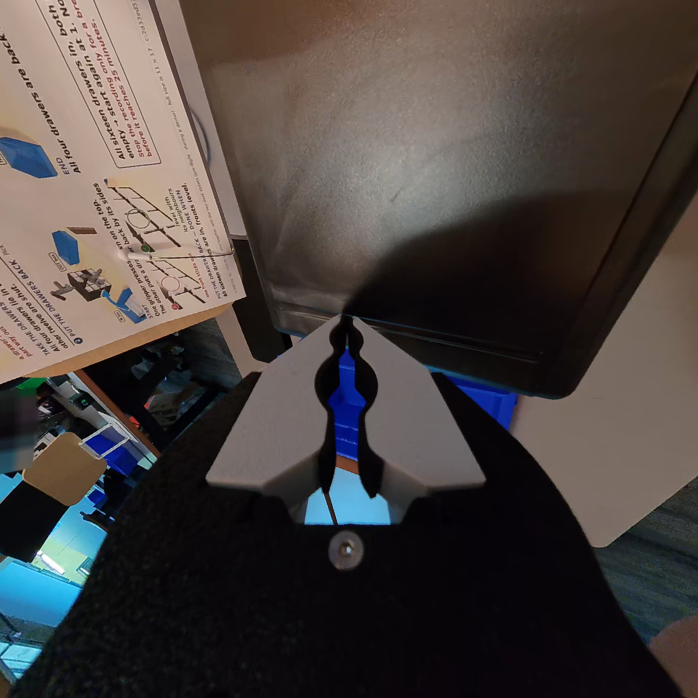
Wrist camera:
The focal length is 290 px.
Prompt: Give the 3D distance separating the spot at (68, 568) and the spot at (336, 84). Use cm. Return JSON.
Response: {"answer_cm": 631.2}

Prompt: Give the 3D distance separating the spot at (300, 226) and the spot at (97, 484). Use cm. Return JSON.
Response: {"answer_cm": 506.6}

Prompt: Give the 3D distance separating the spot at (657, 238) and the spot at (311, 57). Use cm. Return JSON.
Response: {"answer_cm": 11.8}

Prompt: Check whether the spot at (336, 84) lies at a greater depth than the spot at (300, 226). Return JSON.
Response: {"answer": false}

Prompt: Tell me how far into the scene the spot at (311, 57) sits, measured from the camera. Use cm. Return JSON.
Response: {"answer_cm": 9.2}

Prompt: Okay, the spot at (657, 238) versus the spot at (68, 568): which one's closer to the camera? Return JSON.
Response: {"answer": "spot at (657, 238)"}

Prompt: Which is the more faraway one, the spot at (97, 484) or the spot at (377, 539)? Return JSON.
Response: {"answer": "spot at (97, 484)"}

